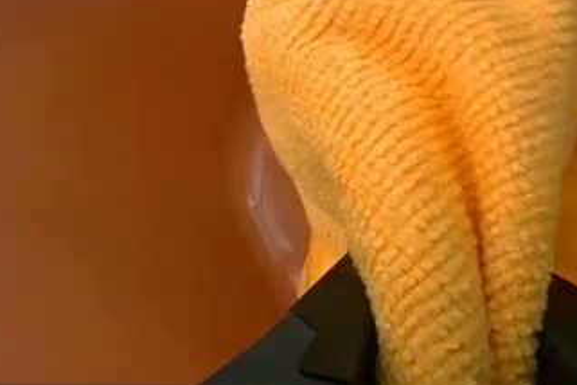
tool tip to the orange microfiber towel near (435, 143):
4.0 cm
